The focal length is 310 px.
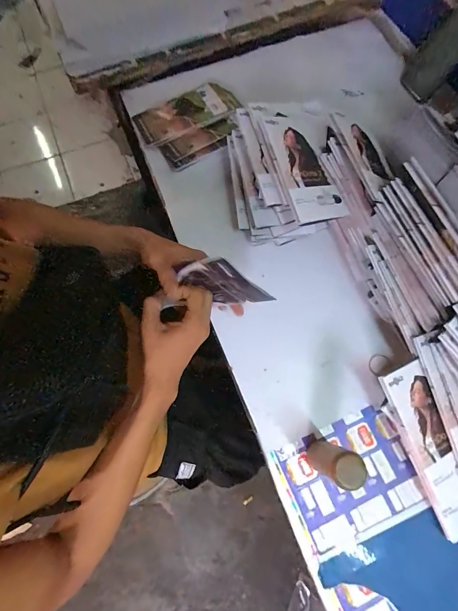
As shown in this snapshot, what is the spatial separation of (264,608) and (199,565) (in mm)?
236

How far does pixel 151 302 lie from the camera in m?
0.370

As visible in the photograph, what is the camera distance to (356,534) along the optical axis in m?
0.418

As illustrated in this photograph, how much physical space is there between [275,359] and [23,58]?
2.578m

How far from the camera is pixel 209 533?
108.3 centimetres

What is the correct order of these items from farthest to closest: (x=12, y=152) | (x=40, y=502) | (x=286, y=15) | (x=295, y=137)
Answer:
(x=12, y=152) > (x=286, y=15) > (x=295, y=137) > (x=40, y=502)

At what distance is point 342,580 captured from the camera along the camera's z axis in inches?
15.69

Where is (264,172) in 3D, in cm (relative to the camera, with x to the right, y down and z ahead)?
(5.5, -20.8, 48.9)

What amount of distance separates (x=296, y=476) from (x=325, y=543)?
8.6 cm

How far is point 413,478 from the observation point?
17.21 inches

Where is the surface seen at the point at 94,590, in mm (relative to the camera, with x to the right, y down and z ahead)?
(-449, 950, 1043)

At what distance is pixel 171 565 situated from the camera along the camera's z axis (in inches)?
42.17

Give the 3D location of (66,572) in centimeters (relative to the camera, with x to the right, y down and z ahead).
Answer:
(-16.0, 26.4, 30.9)

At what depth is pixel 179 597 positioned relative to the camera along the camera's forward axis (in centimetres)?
104.4

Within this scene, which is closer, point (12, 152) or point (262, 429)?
point (262, 429)

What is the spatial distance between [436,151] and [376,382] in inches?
13.95

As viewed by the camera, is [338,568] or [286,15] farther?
[286,15]

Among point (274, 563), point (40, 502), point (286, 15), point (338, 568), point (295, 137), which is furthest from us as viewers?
point (274, 563)

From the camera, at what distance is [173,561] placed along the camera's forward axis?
1.074 metres

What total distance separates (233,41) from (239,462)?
0.864m

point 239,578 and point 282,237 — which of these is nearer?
point 282,237

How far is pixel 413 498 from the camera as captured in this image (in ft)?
1.411

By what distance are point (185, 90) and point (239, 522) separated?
1275 mm
